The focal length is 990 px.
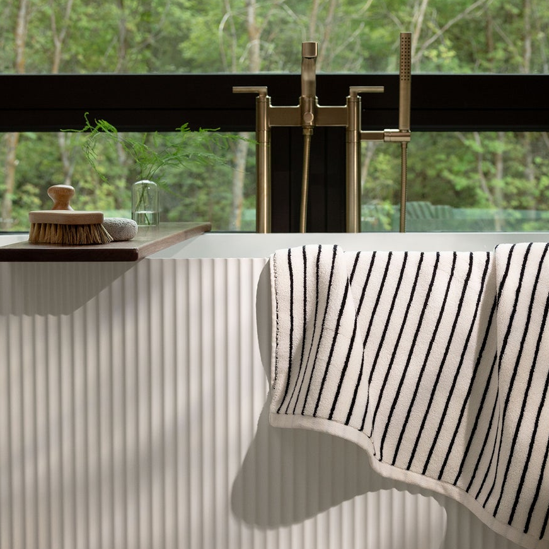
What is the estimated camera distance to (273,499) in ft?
5.43

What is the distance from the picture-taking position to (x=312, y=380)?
5.29 ft

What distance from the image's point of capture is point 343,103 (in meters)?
2.77

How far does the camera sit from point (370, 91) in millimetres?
2628

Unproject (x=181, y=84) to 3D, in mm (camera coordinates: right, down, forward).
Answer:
(-260, -533, 2794)

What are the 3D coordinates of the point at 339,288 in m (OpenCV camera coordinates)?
(0.11, 0.02, 1.61)

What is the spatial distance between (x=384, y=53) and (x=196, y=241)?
83cm

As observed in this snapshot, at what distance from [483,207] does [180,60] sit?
96 cm

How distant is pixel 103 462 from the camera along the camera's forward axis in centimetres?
166

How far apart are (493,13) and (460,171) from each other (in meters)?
0.46

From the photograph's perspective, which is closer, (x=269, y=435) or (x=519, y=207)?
(x=269, y=435)

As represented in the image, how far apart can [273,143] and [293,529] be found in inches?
53.9

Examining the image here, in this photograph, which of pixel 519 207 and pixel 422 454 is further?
pixel 519 207

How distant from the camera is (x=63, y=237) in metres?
1.65

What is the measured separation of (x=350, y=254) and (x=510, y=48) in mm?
1464

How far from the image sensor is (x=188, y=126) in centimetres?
280

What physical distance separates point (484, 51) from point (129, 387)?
1.67 m

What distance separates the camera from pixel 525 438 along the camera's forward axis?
1.60 metres

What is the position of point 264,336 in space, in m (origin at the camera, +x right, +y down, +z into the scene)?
(-0.02, 0.10, 1.64)

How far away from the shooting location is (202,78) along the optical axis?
2791 mm

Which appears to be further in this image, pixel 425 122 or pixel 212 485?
pixel 425 122
